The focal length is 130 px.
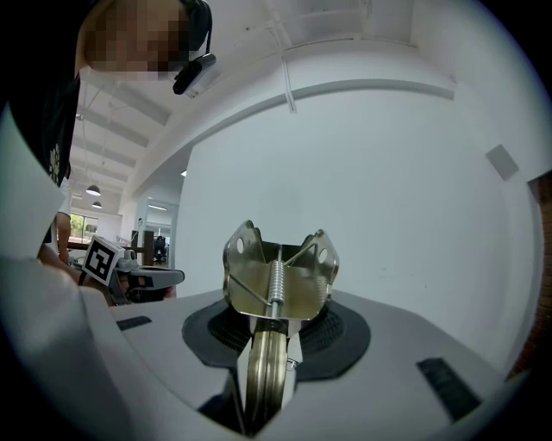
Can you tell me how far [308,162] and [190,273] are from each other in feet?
3.416

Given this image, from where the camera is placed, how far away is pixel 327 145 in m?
0.551

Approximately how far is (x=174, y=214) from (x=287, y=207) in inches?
194.98

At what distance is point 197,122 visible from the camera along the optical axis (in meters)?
1.074

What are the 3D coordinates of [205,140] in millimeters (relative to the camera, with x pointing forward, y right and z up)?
(988, -654, 721)

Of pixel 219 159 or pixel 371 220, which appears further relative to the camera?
pixel 219 159

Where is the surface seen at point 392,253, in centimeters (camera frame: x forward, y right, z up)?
(38.3, 43.0, -12.6)

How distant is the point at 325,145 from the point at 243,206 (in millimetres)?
519

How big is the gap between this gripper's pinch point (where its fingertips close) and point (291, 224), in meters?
0.462

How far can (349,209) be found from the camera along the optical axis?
47.5 centimetres

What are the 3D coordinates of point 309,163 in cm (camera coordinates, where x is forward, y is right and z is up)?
(57.4, 14.9, 26.7)

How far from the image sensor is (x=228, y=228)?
0.700m

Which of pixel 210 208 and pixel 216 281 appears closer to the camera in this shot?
pixel 216 281

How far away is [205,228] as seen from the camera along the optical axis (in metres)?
0.782

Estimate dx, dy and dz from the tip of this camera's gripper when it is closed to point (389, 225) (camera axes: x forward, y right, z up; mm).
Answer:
(298, 432, 33)

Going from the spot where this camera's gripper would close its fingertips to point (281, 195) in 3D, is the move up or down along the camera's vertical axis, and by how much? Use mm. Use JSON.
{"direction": "up", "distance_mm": 166}

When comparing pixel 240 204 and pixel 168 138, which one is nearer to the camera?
pixel 240 204

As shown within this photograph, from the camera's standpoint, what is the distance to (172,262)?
369.6 centimetres

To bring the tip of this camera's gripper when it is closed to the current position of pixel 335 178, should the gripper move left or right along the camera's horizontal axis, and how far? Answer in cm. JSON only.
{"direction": "right", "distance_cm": 25.3}

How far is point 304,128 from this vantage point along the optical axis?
2.019ft

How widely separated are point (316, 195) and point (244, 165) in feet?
1.532

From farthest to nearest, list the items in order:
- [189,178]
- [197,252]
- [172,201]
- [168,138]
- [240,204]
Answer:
[172,201], [168,138], [189,178], [197,252], [240,204]

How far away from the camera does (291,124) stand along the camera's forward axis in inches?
25.63

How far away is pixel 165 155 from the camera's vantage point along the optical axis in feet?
4.386

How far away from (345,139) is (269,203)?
0.481 m

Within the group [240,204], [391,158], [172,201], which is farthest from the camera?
[172,201]

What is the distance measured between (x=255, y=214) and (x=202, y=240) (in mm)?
441
